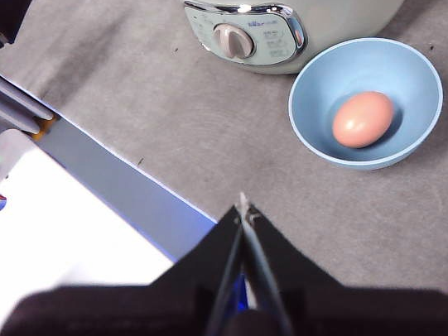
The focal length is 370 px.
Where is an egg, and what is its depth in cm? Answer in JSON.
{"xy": [363, 117], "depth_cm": 32.1}
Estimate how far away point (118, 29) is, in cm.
55.5
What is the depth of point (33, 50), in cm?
60.6
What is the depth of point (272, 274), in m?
0.084
